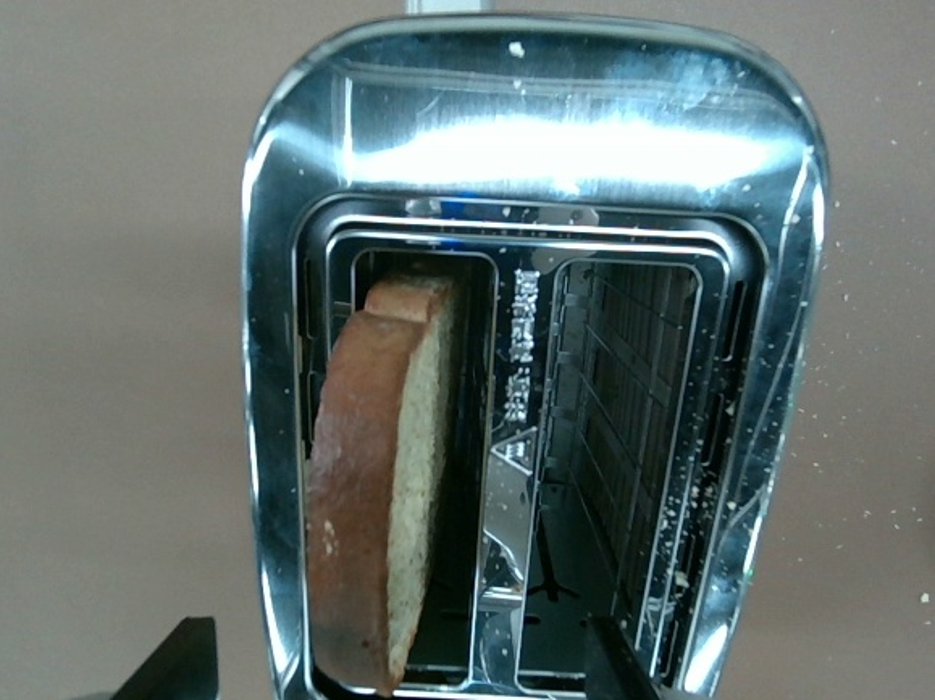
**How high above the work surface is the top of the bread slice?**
It reaches 22.6 centimeters.

